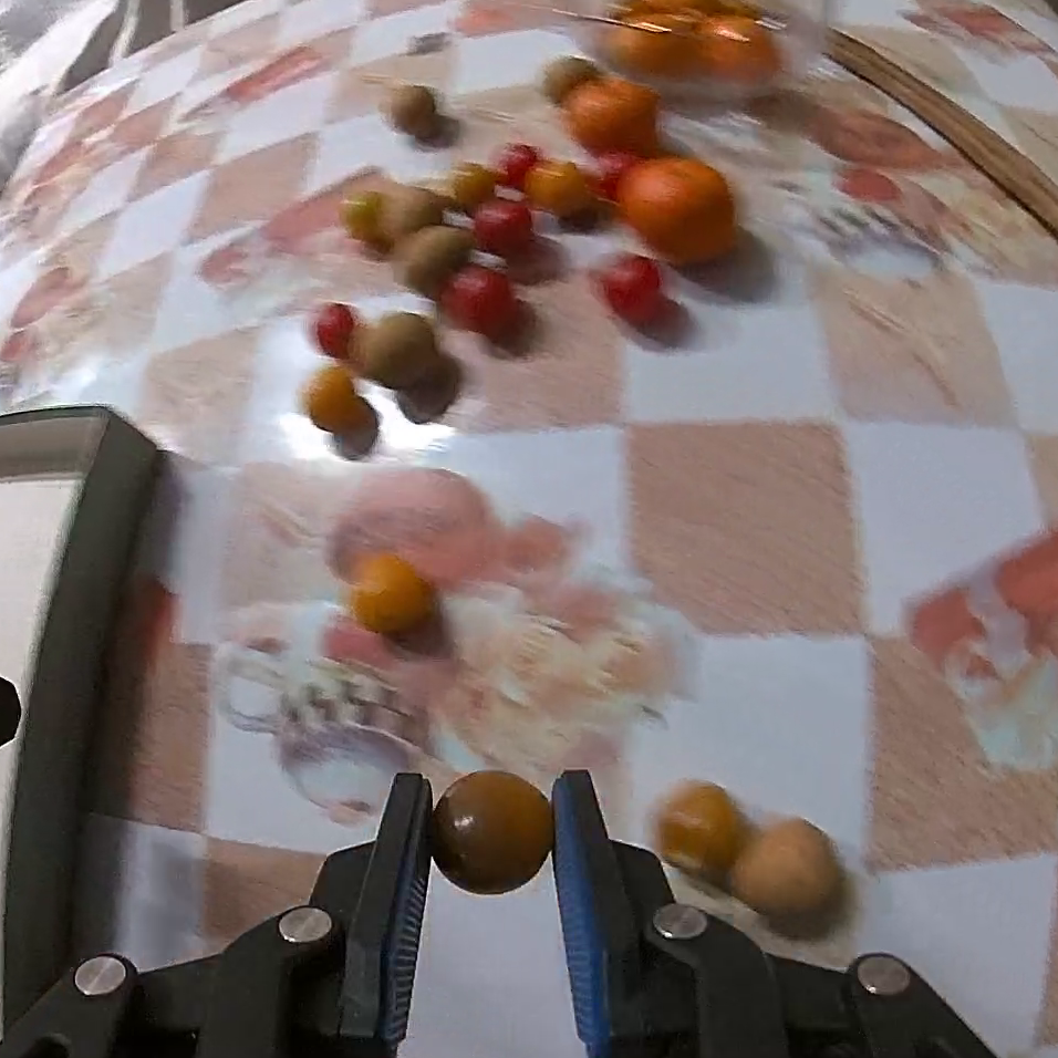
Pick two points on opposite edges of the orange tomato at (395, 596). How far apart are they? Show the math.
True size ≈ 2.2 cm
Edge pixels: (380, 636), (409, 563)
Apparent size = √((409 − 380)² + (636 − 563)²) = 79 px
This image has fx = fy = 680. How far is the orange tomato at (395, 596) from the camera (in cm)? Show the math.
Distance = focal length × true size / apparent size = 680 × 2.2 / 79 = 18.9 cm
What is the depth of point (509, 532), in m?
0.194
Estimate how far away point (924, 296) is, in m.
0.174
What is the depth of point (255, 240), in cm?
25.2
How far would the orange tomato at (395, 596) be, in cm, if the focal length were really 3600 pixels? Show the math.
Distance = focal length × true size / apparent size = 3600 × 2.2 / 79 = 100.3 cm
